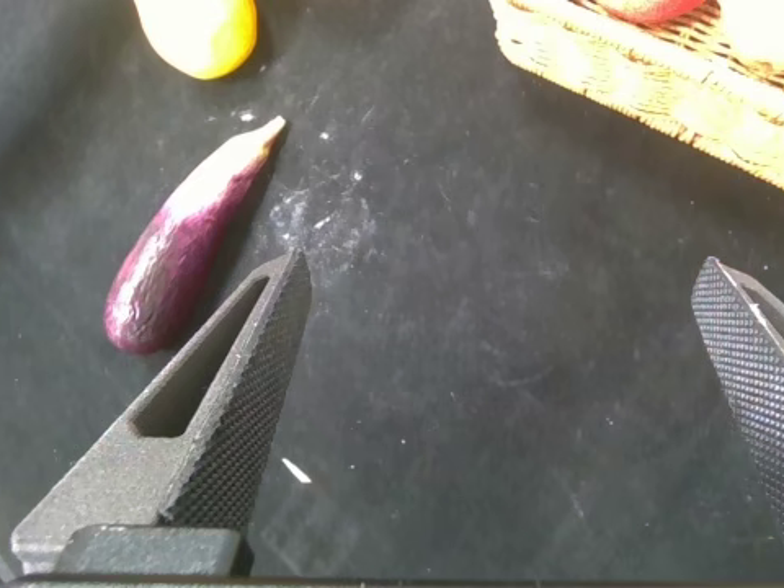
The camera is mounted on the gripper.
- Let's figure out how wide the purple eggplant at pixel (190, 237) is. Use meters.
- 0.042m.
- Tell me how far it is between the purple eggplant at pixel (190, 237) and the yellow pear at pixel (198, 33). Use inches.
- 5.0in.
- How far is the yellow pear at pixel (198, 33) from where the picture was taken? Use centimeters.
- 32.6cm.
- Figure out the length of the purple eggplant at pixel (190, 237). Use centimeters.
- 14.9cm.
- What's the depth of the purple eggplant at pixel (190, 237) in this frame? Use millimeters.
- 321mm.
